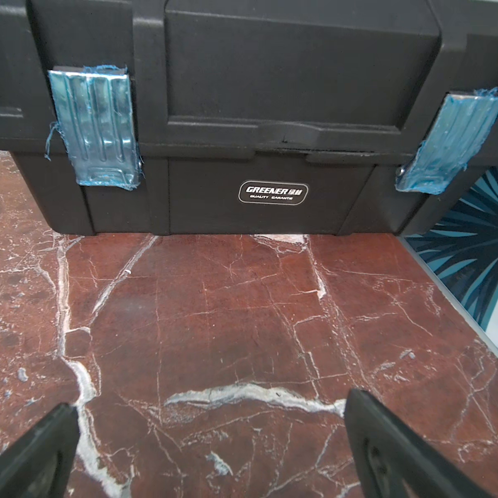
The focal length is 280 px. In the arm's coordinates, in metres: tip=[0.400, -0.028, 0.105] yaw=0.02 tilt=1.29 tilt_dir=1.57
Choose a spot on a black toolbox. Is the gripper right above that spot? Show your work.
Black toolbox: pixel (291, 96)
Where the gripper would land: (201, 468)
Error right in the picture ≈ 0.048 m
Error up in the picture ≈ 0.161 m
Picture right, in the arm's axes = (cos(yaw), sin(yaw)) = (cos(0.02), sin(0.02)) = (1.000, 0.020)
Picture up, in the arm's axes = (-sin(yaw), cos(yaw)) = (-0.020, 1.000)
Move = error right · picture right + error up · picture up = 0.048 · (1.000, 0.020) + 0.161 · (-0.020, 1.000) = (0.045, 0.162) m
New position = tip + move = (0.400, -0.028) + (0.045, 0.162) = (0.445, 0.134) m
Length of the move = √(0.045² + 0.162²) = 0.168 m
Lined up (within 0.02 m)? 0.168 ≥ 0.02, so no
